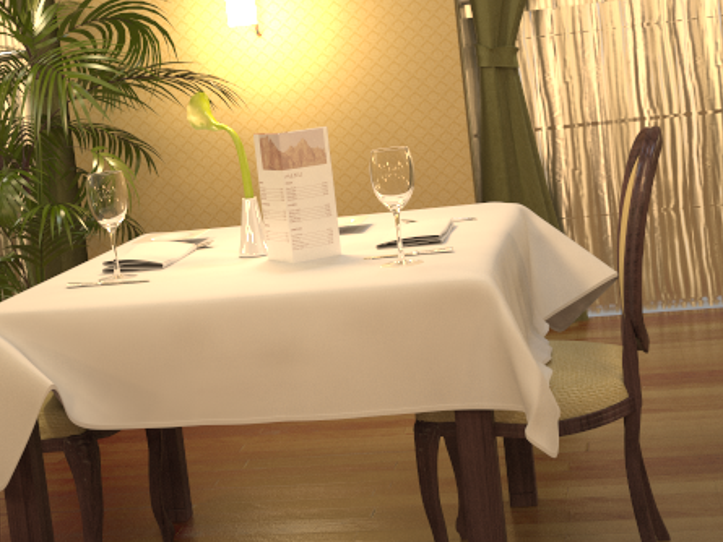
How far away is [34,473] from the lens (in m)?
2.88

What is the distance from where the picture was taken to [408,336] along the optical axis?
104 inches

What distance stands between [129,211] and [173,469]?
2.37 m

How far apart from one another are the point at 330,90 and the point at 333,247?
9.18 feet

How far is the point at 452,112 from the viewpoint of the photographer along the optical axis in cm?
571

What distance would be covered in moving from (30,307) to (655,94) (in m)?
3.55

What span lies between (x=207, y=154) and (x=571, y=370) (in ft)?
10.4

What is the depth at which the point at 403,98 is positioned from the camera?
18.8 ft

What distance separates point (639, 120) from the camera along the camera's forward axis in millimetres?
5790

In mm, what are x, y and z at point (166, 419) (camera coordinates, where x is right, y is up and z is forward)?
(-372, -282, 2748)

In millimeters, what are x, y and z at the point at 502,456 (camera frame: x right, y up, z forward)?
(395, -521, 4112)

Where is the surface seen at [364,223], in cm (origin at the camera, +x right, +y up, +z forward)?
(1, 12, 356)

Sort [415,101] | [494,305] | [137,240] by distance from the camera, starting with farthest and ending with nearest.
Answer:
[415,101] > [137,240] > [494,305]

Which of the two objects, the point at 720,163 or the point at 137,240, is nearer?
the point at 137,240

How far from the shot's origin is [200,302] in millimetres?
2705

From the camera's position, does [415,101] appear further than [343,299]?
Yes

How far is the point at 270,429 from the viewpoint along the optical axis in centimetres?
467

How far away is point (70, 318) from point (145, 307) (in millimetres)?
151

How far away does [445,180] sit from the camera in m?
5.76

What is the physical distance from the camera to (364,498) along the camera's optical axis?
152 inches

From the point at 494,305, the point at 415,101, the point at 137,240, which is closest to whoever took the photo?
the point at 494,305

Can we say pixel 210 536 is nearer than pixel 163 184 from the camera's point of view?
Yes

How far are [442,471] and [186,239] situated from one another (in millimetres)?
1071
